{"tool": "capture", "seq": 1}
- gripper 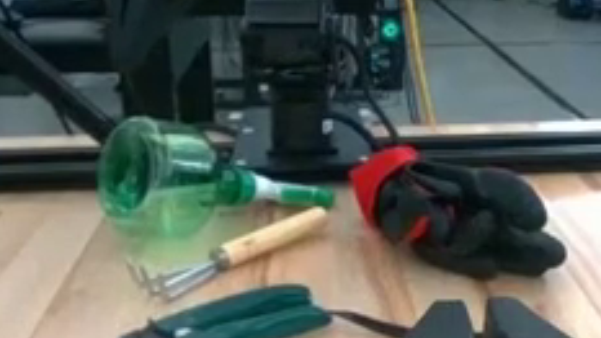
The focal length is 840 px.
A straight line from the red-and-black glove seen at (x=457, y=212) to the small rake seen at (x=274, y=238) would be 133 mm long.
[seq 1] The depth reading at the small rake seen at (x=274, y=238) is 602 mm.
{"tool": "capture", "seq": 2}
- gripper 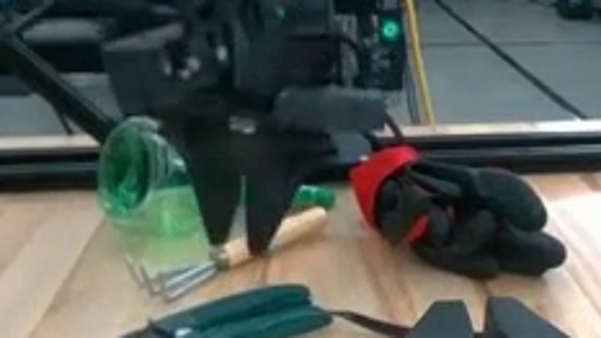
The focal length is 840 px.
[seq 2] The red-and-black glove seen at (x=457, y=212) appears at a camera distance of 582 mm.
